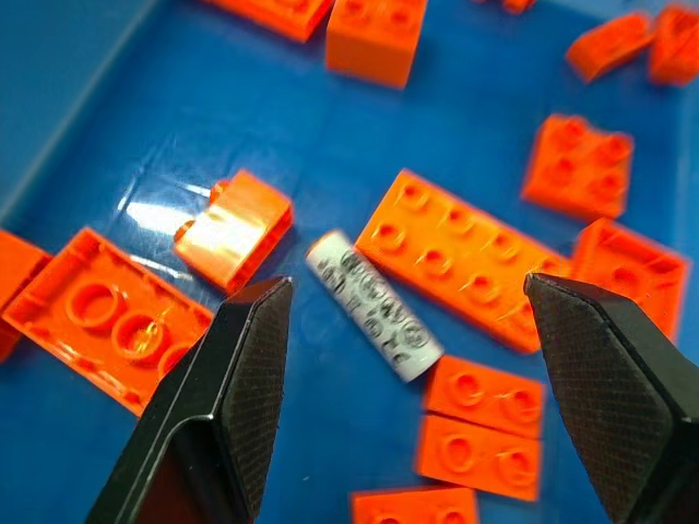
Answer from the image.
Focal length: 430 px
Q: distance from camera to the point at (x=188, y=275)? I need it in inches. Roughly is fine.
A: ~5 inches
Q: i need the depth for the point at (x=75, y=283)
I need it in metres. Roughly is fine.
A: ~0.11 metres
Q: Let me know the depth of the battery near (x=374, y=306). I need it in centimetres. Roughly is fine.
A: ~12 centimetres
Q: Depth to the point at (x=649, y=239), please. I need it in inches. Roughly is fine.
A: ~6 inches
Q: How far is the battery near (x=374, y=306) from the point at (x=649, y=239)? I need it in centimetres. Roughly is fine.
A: ~10 centimetres
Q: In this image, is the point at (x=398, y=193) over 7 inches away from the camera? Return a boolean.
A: false
